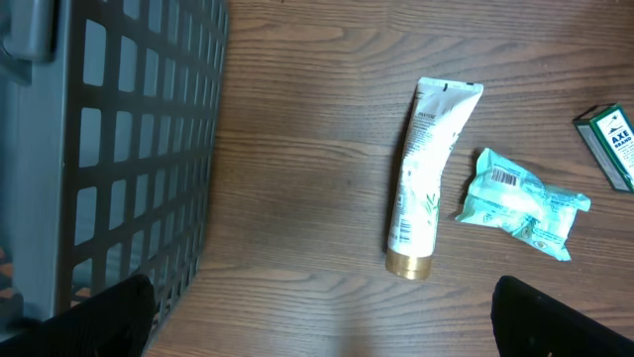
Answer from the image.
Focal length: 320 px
Horizontal direction the teal packet must be moved in the image to align with the gripper: left.
In image coordinates, the gripper lies on the following side of the white tube: left.
For the white tube to get to the grey basket at (111, 109), it must be dragged across the image to the left.
